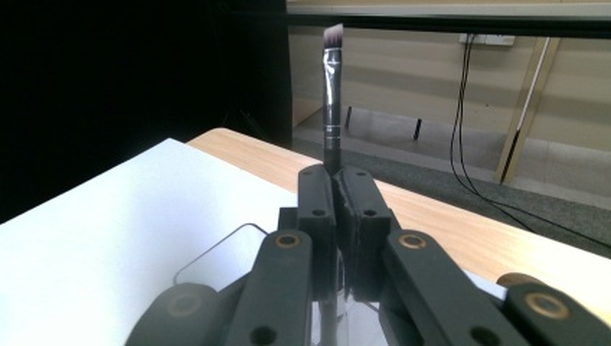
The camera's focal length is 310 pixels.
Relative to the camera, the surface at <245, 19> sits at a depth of 41.2 in.
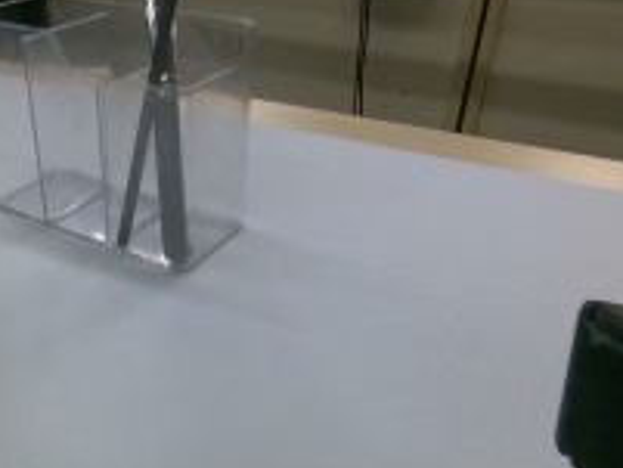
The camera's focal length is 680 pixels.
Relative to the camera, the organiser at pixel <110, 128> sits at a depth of 11.0 in.
